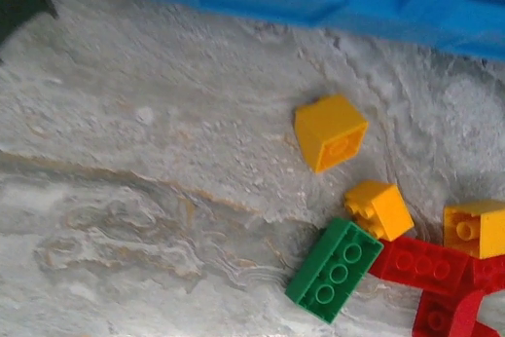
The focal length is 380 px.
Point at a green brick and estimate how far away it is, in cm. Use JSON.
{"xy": [331, 273], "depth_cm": 24.8}
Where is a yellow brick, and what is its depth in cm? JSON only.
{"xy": [331, 129], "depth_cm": 22.3}
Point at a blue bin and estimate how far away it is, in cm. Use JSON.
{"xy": [450, 19], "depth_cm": 19.4}
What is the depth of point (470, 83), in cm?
26.5
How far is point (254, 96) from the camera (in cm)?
23.8
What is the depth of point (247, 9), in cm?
20.1
